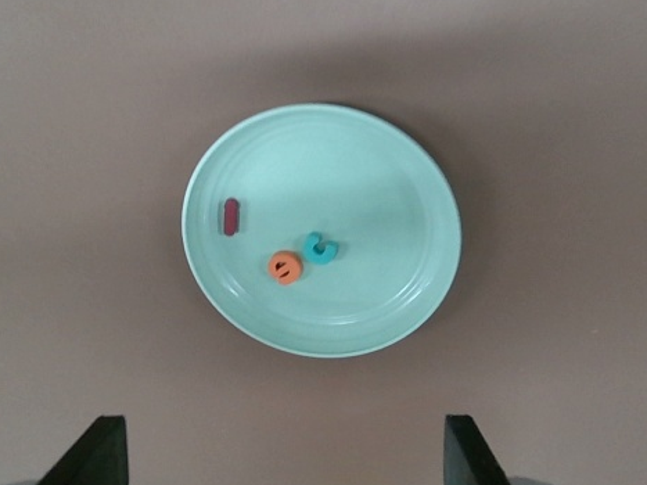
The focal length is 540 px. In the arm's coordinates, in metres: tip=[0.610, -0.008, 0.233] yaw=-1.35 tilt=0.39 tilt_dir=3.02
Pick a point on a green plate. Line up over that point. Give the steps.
Green plate: pixel (385, 190)
Where the gripper would land: (351, 164)
Gap right in the image ≈ 0.024 m
Gap up in the image ≈ -0.019 m
Image right, in the arm's axes = (cos(yaw), sin(yaw)) = (cos(-1.35), sin(-1.35)) = (0.219, -0.976)
Image up, in the arm's axes = (-sin(yaw), cos(yaw)) = (0.976, 0.219)
Move = gap right × image right + gap up × image up = 0.024 × (0.219, -0.976) + (-0.019) × (0.976, 0.219) = (-0.013, -0.028) m
Target = tip + move = (0.610, -0.008) + (-0.013, -0.028) = (0.597, -0.036) m
Length of the move = √((-0.013)² + (-0.028)²) = 0.031 m
Lined up before the move (within 0.02 m)? 0.031 ≥ 0.02, so no
